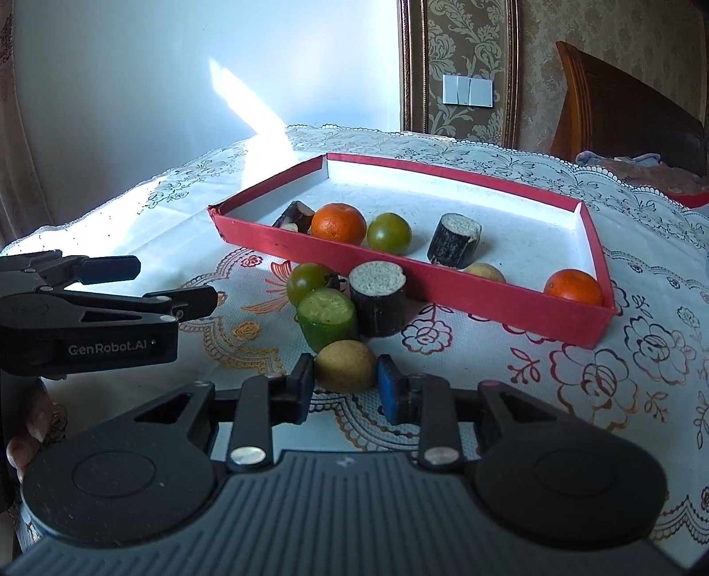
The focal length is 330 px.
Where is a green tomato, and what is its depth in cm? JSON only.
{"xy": [310, 281], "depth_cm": 19.7}
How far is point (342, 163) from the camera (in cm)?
39.4
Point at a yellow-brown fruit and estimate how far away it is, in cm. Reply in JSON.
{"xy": [344, 366], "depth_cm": 13.4}
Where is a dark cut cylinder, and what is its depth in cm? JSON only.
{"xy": [379, 296], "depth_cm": 17.6}
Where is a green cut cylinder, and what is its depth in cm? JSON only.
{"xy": [328, 316], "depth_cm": 17.2}
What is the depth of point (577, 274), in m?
0.175
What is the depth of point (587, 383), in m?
0.147
